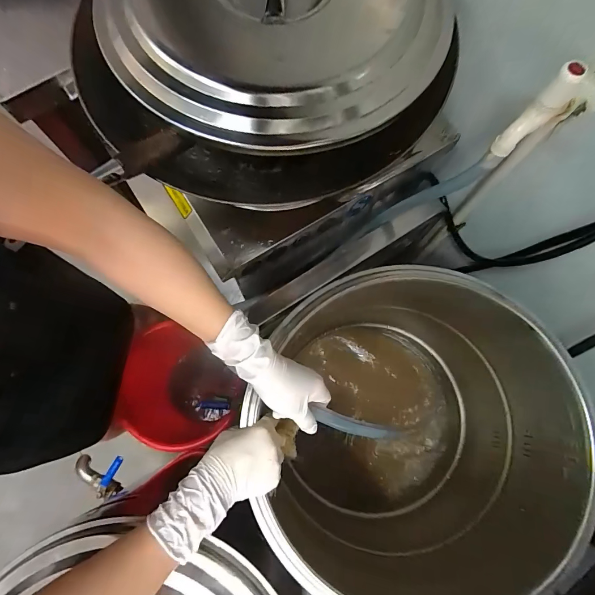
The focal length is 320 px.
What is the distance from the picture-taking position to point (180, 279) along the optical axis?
0.979 ft

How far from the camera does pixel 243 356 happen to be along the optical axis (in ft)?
1.08

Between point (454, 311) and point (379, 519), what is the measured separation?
1.362 feet

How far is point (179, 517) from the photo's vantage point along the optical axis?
0.929 feet

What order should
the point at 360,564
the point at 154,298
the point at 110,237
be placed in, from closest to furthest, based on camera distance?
the point at 110,237, the point at 154,298, the point at 360,564

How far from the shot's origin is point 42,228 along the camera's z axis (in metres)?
0.24

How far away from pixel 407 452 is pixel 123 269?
71.0cm

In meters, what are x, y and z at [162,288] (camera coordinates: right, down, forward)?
(-0.126, -0.007, 0.297)

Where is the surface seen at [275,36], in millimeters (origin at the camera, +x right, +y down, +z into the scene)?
(-26, -284, 381)

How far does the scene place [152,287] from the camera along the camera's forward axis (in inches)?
11.68

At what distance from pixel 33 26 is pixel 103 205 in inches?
31.72

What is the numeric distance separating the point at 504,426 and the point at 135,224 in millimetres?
627

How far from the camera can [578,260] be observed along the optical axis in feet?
1.62

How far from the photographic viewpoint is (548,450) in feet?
1.49

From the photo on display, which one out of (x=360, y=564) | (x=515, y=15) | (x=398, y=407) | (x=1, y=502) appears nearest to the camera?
(x=360, y=564)

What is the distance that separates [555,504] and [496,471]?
0.09 m

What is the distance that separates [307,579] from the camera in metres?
0.34

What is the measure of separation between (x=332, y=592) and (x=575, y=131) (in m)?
0.68

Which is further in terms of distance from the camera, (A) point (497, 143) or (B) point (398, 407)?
(B) point (398, 407)

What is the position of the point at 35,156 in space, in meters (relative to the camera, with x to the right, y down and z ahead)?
(-0.191, -0.101, 0.238)

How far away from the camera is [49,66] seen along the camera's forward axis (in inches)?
30.75

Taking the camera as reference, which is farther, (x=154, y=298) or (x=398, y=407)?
(x=398, y=407)

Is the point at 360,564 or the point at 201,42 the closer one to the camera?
the point at 360,564
